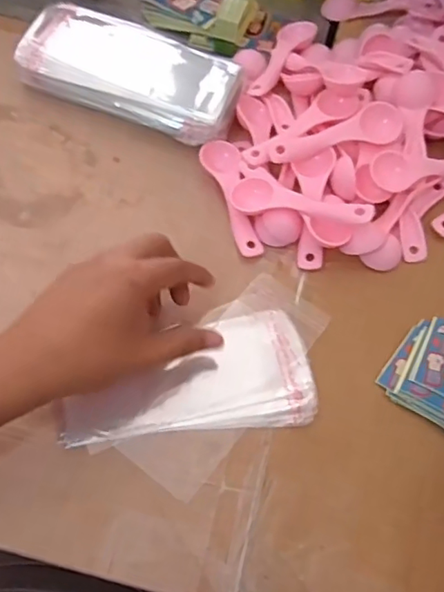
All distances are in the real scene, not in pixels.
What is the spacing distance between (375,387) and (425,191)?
18.5 centimetres

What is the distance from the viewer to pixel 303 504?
0.36 m

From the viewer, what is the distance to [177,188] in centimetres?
47.0

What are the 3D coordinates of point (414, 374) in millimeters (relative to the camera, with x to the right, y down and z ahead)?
(146, 64, 401)

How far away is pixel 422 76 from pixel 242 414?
34.1 centimetres

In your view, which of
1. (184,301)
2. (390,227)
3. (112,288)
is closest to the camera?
(112,288)

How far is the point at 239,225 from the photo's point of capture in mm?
451

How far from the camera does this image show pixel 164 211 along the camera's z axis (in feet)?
1.51

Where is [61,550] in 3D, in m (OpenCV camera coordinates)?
(-0.108, 0.173, 0.323)

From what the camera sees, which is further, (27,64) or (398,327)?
(27,64)

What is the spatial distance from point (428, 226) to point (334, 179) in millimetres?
90

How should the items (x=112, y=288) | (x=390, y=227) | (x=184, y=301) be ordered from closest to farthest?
1. (x=112, y=288)
2. (x=184, y=301)
3. (x=390, y=227)

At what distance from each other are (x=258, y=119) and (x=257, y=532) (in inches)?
13.93

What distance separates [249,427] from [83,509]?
0.430 feet

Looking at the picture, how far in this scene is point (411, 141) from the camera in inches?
18.84

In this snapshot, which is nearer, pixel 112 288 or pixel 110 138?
pixel 112 288

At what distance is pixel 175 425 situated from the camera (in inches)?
14.70

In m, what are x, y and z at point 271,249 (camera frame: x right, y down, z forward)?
(0.040, -0.033, 0.448)

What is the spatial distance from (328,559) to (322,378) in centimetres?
13.2

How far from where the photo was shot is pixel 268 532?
1.137ft

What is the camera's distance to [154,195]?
46.8 centimetres

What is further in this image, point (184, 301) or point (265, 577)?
point (184, 301)

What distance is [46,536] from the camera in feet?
1.07
